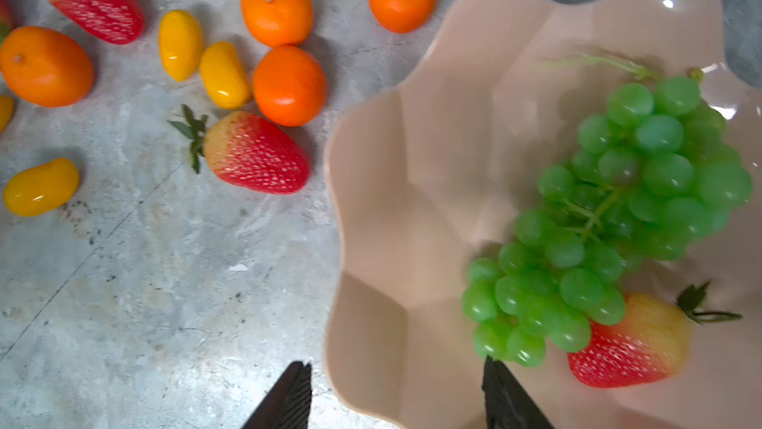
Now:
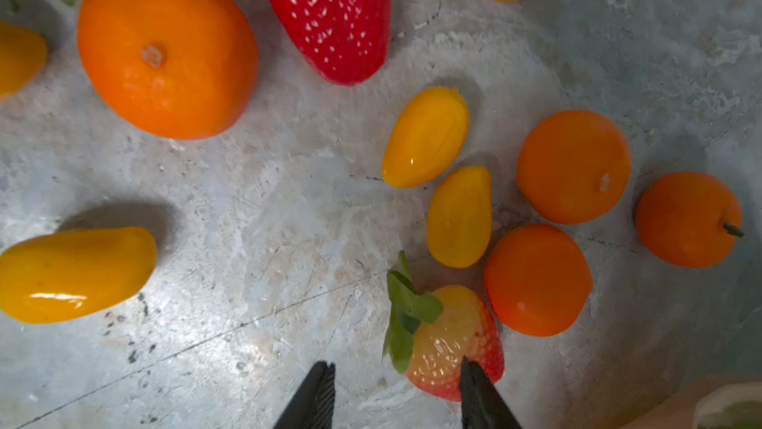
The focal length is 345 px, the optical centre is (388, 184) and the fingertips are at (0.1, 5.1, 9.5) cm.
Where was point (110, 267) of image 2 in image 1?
[50, 177]
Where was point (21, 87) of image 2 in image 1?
[9, 122]
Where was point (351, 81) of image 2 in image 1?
[127, 37]
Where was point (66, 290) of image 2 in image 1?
[36, 193]
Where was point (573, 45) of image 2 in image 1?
out of view
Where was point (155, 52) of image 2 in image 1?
[17, 57]
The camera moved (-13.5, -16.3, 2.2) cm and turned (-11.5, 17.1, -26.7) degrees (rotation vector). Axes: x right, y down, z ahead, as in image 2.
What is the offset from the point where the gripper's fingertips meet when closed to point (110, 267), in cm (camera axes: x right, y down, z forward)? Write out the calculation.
Same point in image 1: (50, 177)
Lens distortion: small
Without the rotation = (50, 177) rotated by (11.5, -17.1, 26.7) degrees = (-208, -196)
Parallax in y = -196 − 267 = -463 px
Pixels from centre = -196 − 184 = -380 px
Depth = (focal length × move down − pixels from centre × move ahead) ÷ parallax = (345 × (-16.3) − (-380) × 2.2) ÷ (-463) = (-5623.5 − (-836)) ÷ (-463) = -4787.5 ÷ (-463) = 10.3 cm
Right of the camera ≈ -8.4 cm
Down from the camera ≈ 2.3 cm
Offset = (right, down, depth) − fingertips = (-8.4, 2.3, 10.3) − (0.1, 5.1, 9.5) = (-8.5, -2.8, 0.8) cm
Is that point where the fingertips would close? no
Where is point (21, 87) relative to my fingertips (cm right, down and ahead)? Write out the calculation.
Same point in image 1: (9, 122)
Lens distortion: small
Without the rotation = (9, 122) rotated by (11.5, -17.1, 26.7) degrees = (-286, -353)
Parallax in y = -353 − 87 = -440 px
Pixels from centre = -353 − 184 = -537 px
Depth = (focal length × move down − pixels from centre × move ahead) ÷ parallax = (345 × (-16.3) − (-537) × 2.2) ÷ (-440) = (-5623.5 − (-1181.4)) ÷ (-440) = -4442.1 ÷ (-440) = 10.1 cm
Right of the camera ≈ -10.8 cm
Down from the camera ≈ -2.7 cm
Offset = (right, down, depth) − fingertips = (-10.8, -2.7, 10.1) − (0.1, 5.1, 9.5) = (-10.9, -7.8, 0.6) cm
Is that point where the fingertips would close? no
